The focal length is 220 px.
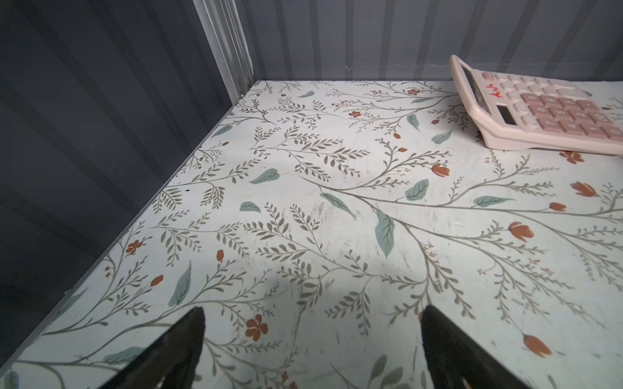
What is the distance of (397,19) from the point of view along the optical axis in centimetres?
31.7

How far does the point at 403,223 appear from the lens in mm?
180

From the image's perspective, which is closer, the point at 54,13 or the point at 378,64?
the point at 54,13

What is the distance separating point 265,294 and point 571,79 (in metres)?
0.48

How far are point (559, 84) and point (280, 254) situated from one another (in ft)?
1.14

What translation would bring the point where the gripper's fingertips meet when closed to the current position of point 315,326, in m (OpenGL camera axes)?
(0.003, -0.029, -0.047)

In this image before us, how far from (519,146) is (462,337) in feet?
0.72

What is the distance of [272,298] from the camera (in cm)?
15.5

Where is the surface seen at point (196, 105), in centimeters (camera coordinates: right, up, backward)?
(-18.9, 13.7, -36.0)

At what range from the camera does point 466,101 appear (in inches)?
7.99

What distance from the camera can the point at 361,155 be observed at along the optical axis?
238 mm

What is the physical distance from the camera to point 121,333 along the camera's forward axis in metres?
0.15

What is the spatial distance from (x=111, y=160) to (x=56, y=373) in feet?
0.64

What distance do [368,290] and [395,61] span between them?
348 mm

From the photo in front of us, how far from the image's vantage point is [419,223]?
178 mm

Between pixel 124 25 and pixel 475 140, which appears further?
pixel 124 25

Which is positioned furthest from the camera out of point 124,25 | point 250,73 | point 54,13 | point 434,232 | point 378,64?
point 250,73

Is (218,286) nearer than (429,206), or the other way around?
(218,286)

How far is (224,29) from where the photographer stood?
370 millimetres

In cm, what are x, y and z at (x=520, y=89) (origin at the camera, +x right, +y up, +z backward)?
(22.6, 10.7, -23.7)

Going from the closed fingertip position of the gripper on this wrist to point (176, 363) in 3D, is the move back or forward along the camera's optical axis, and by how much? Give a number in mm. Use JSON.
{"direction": "back", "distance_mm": 18}

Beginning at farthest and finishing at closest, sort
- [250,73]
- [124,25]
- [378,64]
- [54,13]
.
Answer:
[250,73], [378,64], [124,25], [54,13]

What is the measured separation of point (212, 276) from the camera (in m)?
0.17

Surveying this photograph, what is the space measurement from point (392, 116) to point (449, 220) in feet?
0.48

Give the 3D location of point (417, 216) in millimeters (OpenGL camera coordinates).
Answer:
(88, -17, -183)

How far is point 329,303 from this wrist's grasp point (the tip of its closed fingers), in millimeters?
59

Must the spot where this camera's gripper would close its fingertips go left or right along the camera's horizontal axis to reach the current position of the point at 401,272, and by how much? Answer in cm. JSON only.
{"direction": "right", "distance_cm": 6.5}
